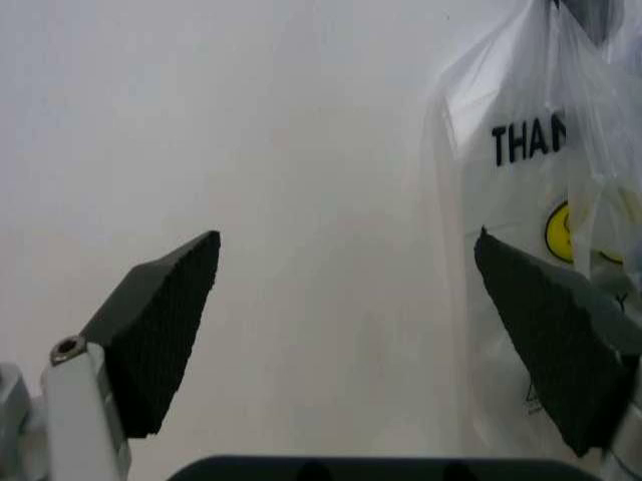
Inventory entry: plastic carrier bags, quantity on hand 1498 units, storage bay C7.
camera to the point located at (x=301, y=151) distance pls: 36.0 centimetres.
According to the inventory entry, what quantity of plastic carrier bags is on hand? The quantity on hand is 1498 units.
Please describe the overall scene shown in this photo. Two dark gripper fingers extend into view from the left and right sides, in front of a plain, pale surface. On the right is a translucent plastic bag with black lettering and a yellow design printed on it.
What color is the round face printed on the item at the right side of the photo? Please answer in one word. Yellow
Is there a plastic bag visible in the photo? Yes, there is.
